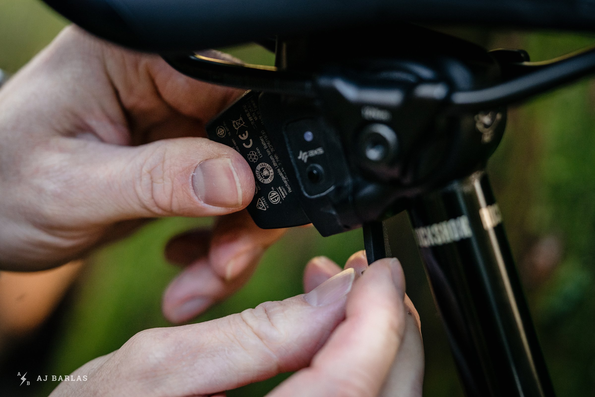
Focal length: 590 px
The z-distance from the camera to the black battery pack is 16.7cm.
